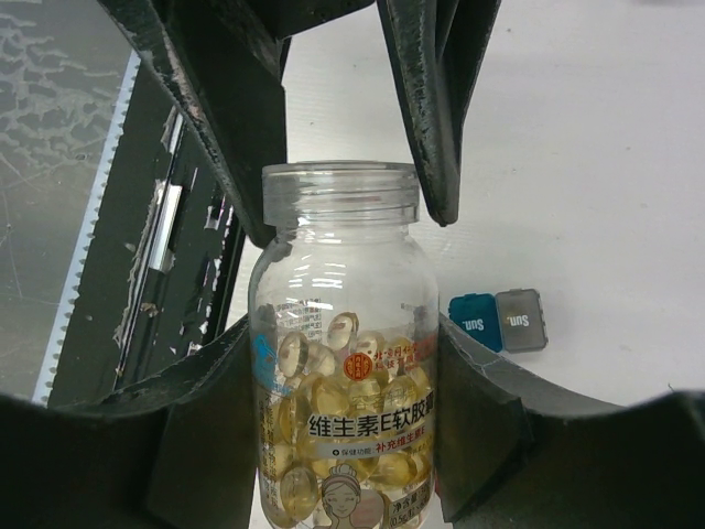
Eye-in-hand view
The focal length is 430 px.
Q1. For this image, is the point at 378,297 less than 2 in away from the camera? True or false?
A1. False.

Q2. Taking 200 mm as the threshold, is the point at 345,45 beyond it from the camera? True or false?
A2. True.

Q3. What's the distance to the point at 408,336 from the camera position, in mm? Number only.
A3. 97

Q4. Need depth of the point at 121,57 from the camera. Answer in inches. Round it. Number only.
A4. 15

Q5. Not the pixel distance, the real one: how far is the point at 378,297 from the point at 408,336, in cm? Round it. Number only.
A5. 1

